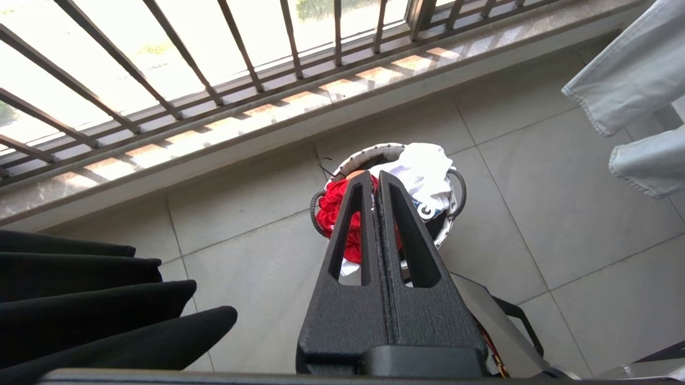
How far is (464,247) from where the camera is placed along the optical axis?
4.413 ft

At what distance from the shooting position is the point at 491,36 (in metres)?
1.32

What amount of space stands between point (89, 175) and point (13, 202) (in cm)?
23.9

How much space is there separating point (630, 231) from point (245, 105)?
153.4cm

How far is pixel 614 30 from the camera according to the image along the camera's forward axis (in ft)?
4.92

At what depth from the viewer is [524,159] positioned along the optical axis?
1413mm

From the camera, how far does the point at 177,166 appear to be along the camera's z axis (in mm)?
1223

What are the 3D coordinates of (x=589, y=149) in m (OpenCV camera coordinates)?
(1.013, -0.199, 1.420)

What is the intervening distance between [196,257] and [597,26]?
6.082ft

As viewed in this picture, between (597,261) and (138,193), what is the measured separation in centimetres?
176.1

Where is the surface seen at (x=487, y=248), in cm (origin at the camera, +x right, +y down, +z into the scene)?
(55.6, 19.8, 134.2)

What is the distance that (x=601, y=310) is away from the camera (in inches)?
50.79

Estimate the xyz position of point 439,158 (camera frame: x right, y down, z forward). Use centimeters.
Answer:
(29.4, -12.2, 107.2)

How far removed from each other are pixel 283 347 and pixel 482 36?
141.7cm

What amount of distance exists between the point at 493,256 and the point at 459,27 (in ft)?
2.89

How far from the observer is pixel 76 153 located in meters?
1.11

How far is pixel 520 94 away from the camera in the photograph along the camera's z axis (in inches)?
58.26

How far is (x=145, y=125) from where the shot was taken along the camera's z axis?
1.10m
